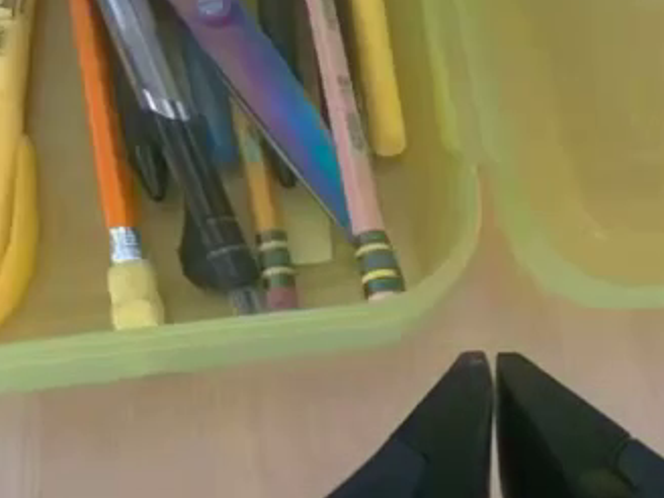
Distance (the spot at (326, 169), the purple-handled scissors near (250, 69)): 34 millimetres
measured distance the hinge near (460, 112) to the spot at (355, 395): 82 millimetres
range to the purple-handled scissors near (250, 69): 173 millimetres
